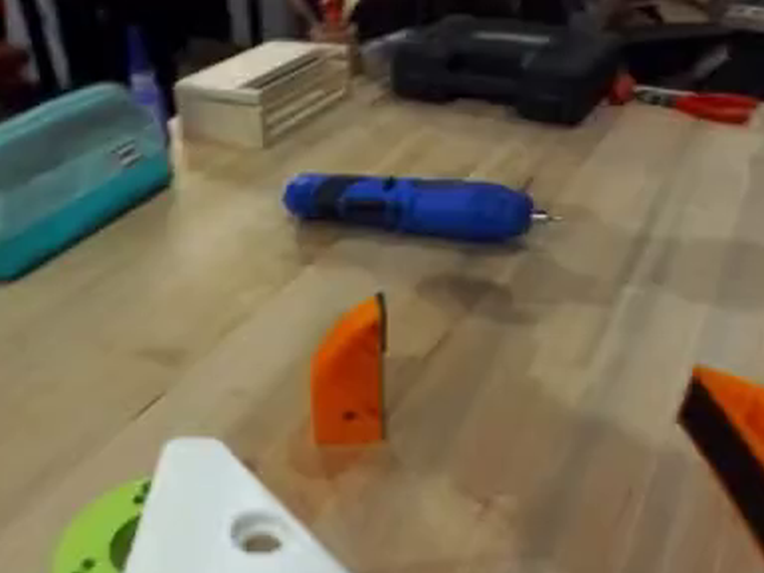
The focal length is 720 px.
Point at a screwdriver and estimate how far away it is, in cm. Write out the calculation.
Pixel: (474, 211)
Edges: (285, 195), (549, 217)
Size in the image = sqrt((549 - 285)**2 + (217 - 195)**2) = 265 px
True size ~ 22.6 cm
Distance = focal length * true size / size in the image = 720 * 22.6 / 265 = 61.4 cm
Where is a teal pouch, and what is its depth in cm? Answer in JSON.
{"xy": [32, 184], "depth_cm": 58.1}
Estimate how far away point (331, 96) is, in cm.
86.1
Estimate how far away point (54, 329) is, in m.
0.516
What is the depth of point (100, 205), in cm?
62.9
